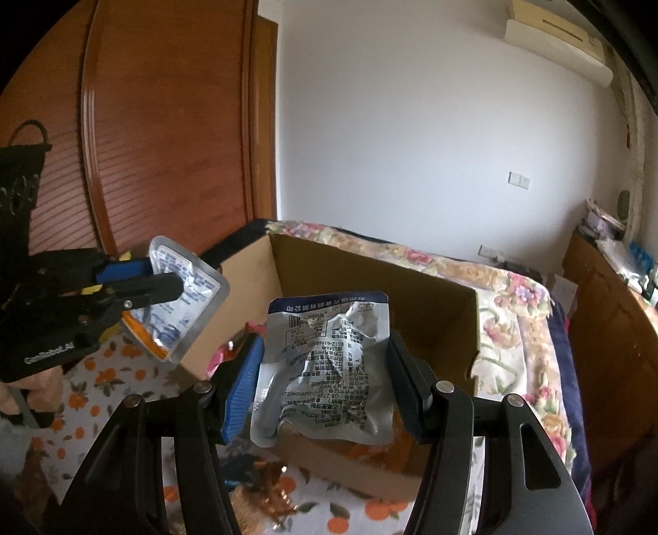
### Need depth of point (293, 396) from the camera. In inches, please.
~3.7 in.

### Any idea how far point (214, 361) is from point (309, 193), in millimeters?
~1956 mm.

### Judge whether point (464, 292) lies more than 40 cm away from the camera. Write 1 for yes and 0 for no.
0

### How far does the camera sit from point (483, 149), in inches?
~51.6 in.

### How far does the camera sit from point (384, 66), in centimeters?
~130.5 cm.

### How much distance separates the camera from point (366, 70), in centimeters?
~137.6 cm.

